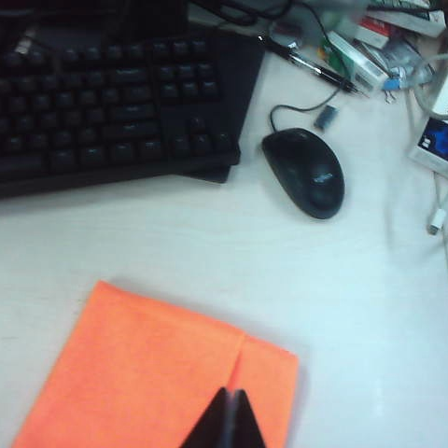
On a round trip from its current spot to the rag and back, does the gripper's return leg head left in the camera view? No.
Holding the gripper still, which way must the rag be shifted, left or right as the camera sees it, to end up at the gripper? Right.
